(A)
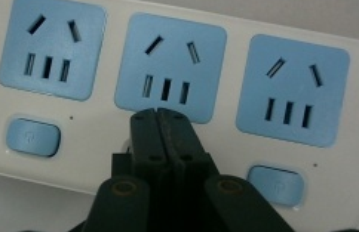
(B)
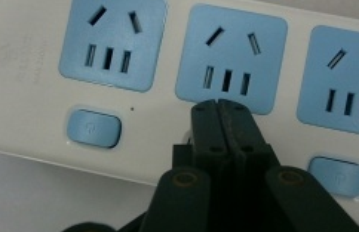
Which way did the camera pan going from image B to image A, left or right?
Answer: Right
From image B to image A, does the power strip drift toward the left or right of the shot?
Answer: Left
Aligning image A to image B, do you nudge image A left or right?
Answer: Right
